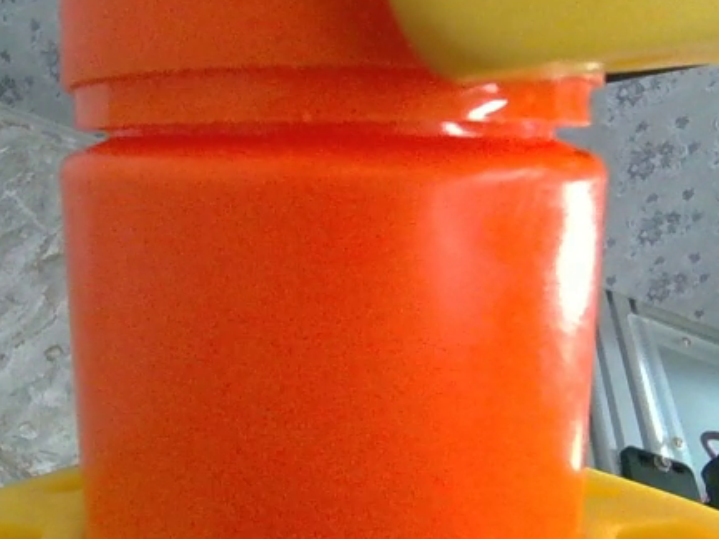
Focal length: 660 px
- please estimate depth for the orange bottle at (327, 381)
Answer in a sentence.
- Along the camera's viewing axis, the orange bottle at (327, 381) is 0.049 meters out.
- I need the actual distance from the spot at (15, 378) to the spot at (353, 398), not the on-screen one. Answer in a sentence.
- A straight line from the spot at (15, 378) to the spot at (353, 398) would be 0.455 meters long.
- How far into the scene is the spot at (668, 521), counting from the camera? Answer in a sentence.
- The camera sees the spot at (668, 521) at a depth of 0.071 meters.
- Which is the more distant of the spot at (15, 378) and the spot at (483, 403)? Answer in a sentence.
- Depth comparison of the spot at (15, 378) and the spot at (483, 403): the farther is the spot at (15, 378).
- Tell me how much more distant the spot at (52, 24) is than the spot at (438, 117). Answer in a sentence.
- Seen from the camera, the spot at (52, 24) lies further off than the spot at (438, 117) by about 0.562 meters.
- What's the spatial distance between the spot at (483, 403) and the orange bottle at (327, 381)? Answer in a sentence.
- A straight line from the spot at (483, 403) to the orange bottle at (327, 381) would be 0.012 meters long.
